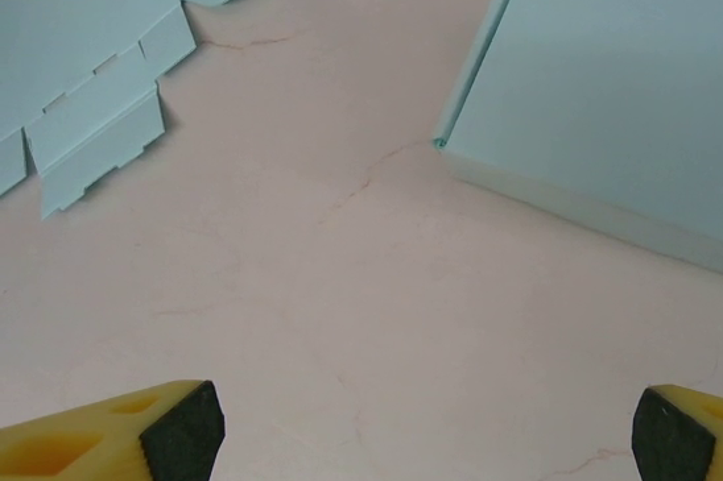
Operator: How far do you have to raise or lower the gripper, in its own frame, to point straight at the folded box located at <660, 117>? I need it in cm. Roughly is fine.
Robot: up: 2 cm
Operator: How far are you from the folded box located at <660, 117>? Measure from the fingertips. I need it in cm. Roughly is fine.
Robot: 15 cm
